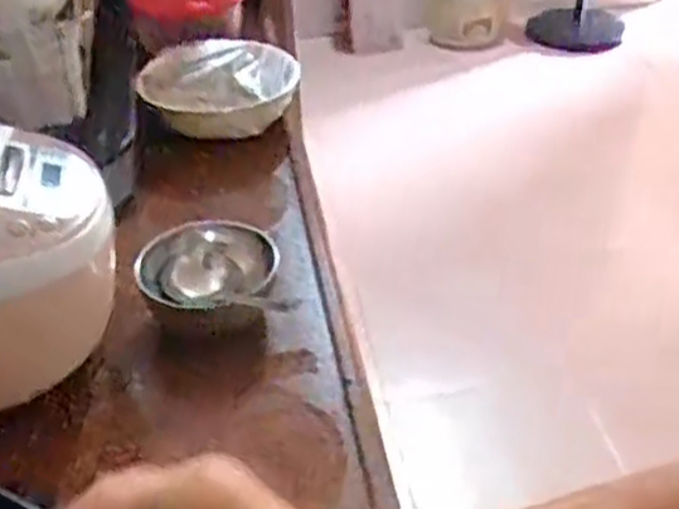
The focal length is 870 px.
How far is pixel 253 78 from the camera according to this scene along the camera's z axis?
1.005 m

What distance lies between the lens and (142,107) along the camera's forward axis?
0.946 meters

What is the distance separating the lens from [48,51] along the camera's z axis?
0.812 meters

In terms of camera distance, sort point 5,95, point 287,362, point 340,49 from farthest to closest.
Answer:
point 340,49
point 5,95
point 287,362

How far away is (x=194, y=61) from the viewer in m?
1.017

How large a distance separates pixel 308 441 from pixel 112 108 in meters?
0.471

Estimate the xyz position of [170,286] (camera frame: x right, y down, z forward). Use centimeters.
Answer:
(-14.5, 2.8, 74.0)

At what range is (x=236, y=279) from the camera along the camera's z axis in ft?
2.576

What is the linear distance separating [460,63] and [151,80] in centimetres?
172.2

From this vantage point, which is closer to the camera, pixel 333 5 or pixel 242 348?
pixel 242 348

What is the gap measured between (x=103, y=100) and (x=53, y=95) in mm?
115

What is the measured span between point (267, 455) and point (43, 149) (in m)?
0.295

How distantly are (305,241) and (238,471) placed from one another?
0.491 metres

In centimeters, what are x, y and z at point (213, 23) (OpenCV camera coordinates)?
(-17.7, -32.5, 121.4)

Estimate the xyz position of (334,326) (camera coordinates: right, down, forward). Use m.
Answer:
(-0.004, 0.063, 0.752)

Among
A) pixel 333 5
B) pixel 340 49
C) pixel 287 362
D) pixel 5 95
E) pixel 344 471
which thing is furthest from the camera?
pixel 340 49

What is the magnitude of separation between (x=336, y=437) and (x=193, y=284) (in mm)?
205

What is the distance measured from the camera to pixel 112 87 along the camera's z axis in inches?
36.74

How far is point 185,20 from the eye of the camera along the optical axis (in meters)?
1.227

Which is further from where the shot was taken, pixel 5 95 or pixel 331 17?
pixel 331 17

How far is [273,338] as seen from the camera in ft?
2.408

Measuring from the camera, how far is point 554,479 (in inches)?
81.27

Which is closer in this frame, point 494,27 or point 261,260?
point 261,260
